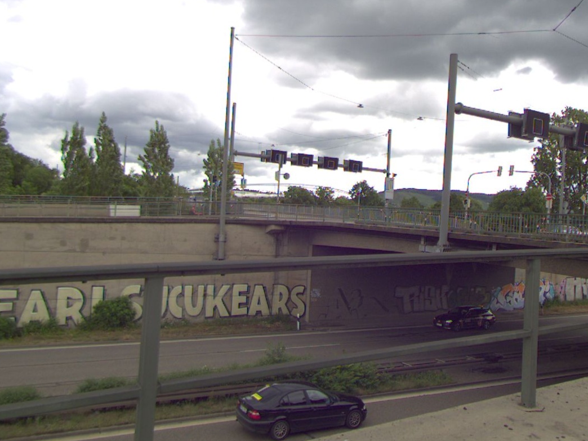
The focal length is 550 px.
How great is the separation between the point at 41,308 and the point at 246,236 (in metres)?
12.6

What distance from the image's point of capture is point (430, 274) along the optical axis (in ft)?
145

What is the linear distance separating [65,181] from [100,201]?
4798 millimetres

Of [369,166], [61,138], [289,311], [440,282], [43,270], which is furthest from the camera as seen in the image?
[369,166]

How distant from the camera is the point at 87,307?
32.1 m

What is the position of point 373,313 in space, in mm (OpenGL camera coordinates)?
(5933, -6598, -40931)

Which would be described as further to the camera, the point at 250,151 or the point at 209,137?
the point at 250,151

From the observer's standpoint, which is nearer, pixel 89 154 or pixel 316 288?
pixel 316 288

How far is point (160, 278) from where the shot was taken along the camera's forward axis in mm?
34027

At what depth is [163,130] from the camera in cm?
4533

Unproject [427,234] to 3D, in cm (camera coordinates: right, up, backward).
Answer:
(677, -69, -2791)

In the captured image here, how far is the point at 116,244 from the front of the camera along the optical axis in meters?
32.8

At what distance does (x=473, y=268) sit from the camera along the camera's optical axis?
46589 millimetres

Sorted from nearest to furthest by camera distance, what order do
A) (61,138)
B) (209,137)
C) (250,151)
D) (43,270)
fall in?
(43,270)
(61,138)
(209,137)
(250,151)

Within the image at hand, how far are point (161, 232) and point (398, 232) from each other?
14234 millimetres

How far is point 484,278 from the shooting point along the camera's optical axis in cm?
4730

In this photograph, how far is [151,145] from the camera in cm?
4567

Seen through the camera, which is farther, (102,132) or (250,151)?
(250,151)

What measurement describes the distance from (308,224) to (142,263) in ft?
37.2

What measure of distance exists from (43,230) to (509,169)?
43.8m

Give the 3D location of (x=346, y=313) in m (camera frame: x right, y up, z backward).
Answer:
(3.85, -6.48, -40.15)

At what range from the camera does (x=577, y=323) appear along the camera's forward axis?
21077 mm

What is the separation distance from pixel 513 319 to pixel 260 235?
20.6 m
